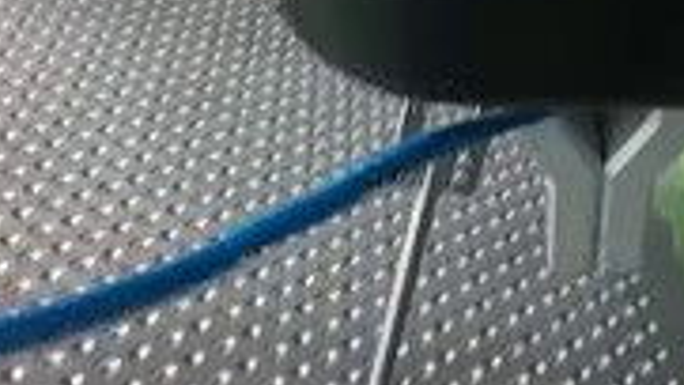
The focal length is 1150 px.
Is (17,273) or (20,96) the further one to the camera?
(20,96)

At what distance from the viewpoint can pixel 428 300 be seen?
0.510m

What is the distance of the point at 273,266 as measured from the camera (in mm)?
510

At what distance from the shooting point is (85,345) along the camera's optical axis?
17.75 inches

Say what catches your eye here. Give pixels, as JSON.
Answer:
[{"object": "blue cable", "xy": [77, 307]}]

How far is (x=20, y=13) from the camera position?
67.5cm

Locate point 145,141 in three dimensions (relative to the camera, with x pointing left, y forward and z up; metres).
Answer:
(0.094, 0.580, 0.025)

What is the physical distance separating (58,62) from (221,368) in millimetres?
250

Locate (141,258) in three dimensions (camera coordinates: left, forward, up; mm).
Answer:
(83, 500, -28)

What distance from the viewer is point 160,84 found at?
632mm

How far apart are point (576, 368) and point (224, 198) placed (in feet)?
0.600

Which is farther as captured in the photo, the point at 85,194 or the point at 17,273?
the point at 85,194

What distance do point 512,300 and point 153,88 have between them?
23.1cm

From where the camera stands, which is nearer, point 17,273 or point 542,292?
point 17,273

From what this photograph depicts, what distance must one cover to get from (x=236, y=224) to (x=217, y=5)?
239mm

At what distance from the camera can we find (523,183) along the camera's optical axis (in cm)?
61.1

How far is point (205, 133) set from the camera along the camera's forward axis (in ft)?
1.960

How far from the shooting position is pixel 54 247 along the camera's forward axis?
0.500 metres
